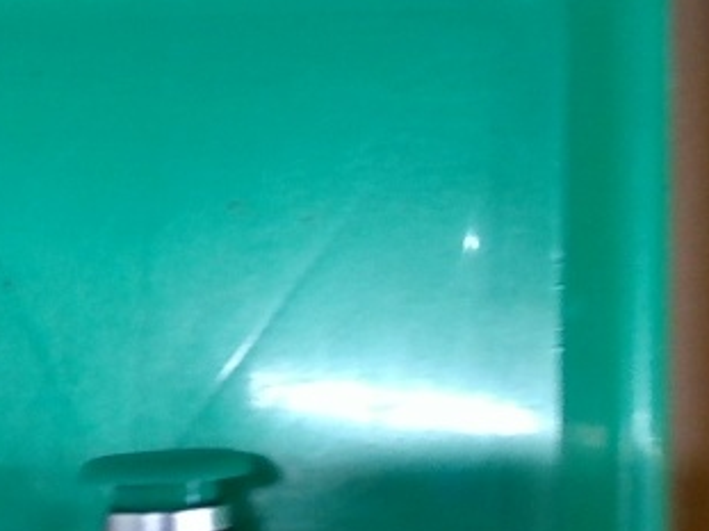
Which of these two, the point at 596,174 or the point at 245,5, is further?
the point at 245,5

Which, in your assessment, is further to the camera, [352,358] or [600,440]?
[352,358]

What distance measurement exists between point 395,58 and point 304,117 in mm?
28

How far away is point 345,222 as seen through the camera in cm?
22.5

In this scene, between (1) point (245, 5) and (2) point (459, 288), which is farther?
(1) point (245, 5)

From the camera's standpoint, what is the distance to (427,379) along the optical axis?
21.4 cm

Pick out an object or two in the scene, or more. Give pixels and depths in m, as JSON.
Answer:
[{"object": "green tray", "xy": [199, 103], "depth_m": 0.237}]

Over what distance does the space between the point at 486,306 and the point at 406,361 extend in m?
0.024

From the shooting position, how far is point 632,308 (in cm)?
18.9

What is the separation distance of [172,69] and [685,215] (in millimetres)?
138

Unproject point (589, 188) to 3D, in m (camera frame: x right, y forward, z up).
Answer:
(0.055, 0.211, 0.018)

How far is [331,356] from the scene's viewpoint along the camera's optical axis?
0.218 m

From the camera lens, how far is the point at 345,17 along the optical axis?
23.8 centimetres

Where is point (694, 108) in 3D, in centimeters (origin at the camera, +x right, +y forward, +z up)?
(8.4, 22.1, 3.9)

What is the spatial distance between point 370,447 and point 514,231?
0.209 ft

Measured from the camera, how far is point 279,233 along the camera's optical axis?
227mm

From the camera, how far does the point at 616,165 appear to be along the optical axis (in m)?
0.200

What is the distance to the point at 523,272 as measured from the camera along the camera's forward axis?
21.7cm
